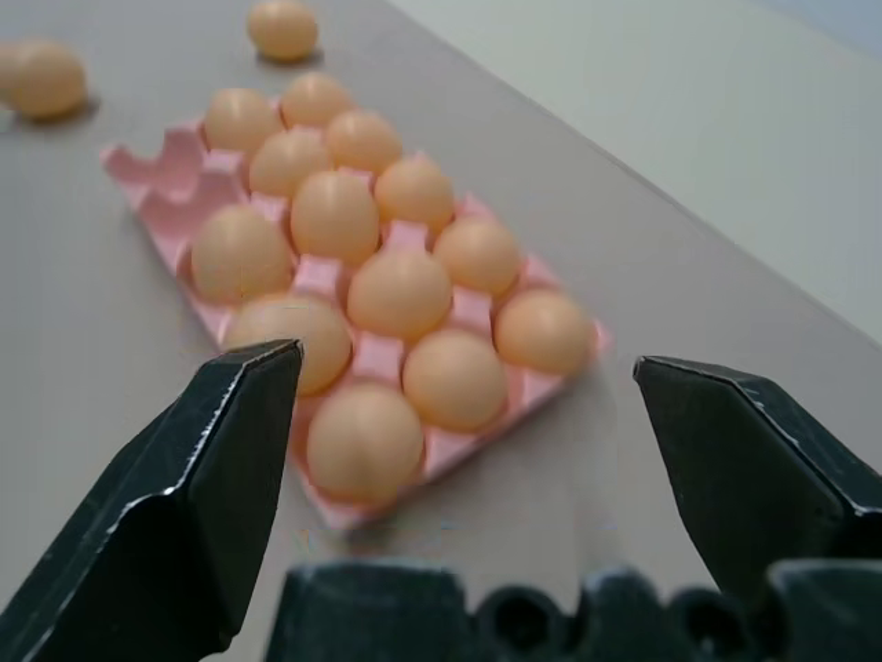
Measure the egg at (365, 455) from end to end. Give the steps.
Physical size: about 4.0 cm
Edges: (365, 384), (365, 502)
Size in pixels = 502 - 384 = 118 px
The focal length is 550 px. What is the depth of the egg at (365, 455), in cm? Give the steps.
Distance from the camera = focal length * physical size / size in pixels = 550 * 4.0 / 118 = 18.6 cm
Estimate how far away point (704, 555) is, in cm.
8.0
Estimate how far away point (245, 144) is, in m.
0.282
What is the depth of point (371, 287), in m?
0.216
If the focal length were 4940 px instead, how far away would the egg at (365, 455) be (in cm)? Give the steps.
Distance from the camera = focal length * physical size / size in pixels = 4940 * 4.0 / 118 = 167.5 cm
